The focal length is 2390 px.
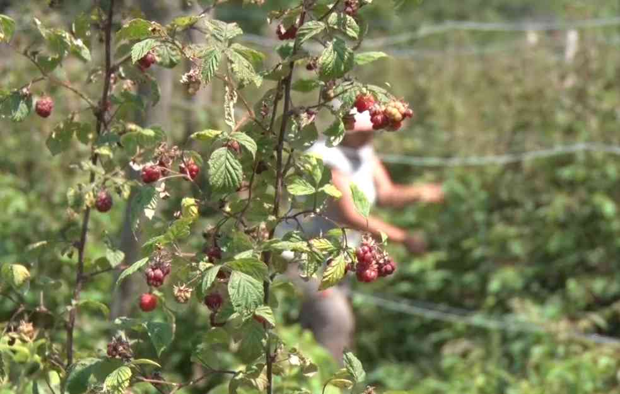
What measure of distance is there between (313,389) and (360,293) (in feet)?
20.6

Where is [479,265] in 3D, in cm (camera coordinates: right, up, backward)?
(92, -37, -1298)

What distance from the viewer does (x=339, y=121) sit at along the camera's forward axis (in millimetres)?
4113

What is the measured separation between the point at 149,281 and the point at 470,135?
1101 centimetres

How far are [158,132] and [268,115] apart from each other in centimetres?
55

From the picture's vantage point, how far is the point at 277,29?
164 inches

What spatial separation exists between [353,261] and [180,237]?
29 centimetres

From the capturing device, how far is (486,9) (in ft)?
159

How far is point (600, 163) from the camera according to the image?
12141 millimetres

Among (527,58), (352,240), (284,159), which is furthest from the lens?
(527,58)

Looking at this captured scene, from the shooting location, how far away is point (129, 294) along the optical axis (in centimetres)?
900

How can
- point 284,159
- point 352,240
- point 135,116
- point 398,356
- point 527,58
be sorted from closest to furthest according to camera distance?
1. point 284,159
2. point 135,116
3. point 352,240
4. point 398,356
5. point 527,58

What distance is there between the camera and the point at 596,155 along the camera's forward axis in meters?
12.1

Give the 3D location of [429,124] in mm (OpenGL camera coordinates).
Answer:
(841, 512, -16844)

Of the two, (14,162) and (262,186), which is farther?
(14,162)

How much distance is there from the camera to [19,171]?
1318 centimetres

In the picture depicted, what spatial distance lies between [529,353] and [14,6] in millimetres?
3542

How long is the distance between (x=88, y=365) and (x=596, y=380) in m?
5.78

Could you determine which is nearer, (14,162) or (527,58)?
(14,162)

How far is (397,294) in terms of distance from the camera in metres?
13.5

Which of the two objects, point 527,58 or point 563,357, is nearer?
point 563,357

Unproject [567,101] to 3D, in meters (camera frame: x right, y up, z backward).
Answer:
(1.39, 0.52, -12.92)

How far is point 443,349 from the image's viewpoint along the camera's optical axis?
12.0 meters
